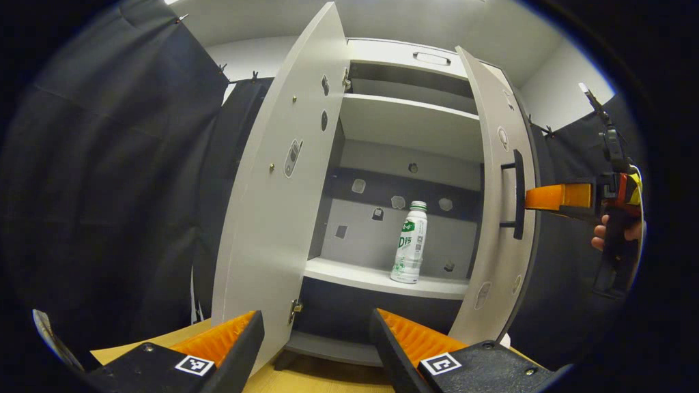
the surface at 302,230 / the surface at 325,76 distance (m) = 0.31
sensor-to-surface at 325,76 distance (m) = 0.33
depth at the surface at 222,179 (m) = 0.88
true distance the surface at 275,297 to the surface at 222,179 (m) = 0.83
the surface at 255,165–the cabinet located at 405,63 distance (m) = 0.56
